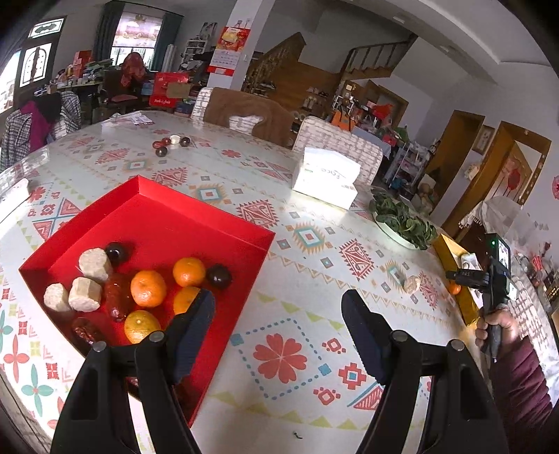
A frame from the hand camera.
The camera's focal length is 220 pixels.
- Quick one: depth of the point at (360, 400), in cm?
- 16.5 centimeters.
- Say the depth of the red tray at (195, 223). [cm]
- 28.2 centimeters.
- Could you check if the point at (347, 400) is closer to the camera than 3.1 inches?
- Nope.
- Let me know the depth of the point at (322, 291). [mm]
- 269 millimeters.
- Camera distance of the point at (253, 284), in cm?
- 24.3 centimeters.
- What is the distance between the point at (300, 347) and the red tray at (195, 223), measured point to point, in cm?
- 20.7 centimeters.
